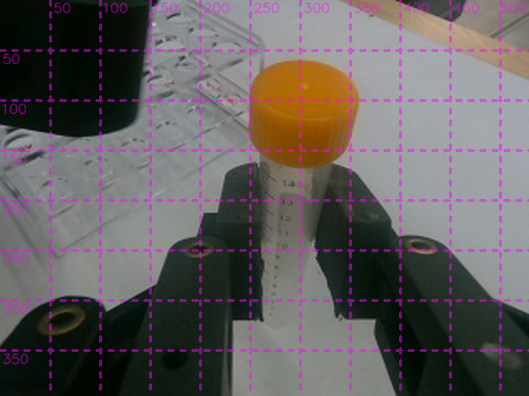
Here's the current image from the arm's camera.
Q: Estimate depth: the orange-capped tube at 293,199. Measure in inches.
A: 3.0 inches
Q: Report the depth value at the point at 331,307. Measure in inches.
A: 7.3 inches
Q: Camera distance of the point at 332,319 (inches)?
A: 7.1 inches
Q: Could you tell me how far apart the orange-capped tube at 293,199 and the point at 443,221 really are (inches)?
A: 7.0 inches
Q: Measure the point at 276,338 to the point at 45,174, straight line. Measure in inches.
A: 5.9 inches
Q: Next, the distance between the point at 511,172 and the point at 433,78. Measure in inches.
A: 4.6 inches
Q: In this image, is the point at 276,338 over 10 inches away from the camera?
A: no
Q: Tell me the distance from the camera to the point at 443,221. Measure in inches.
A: 8.7 inches
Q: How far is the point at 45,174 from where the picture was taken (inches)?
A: 7.5 inches
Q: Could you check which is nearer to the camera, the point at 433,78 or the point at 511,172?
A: the point at 511,172
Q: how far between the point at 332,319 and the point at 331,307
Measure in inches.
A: 0.2 inches
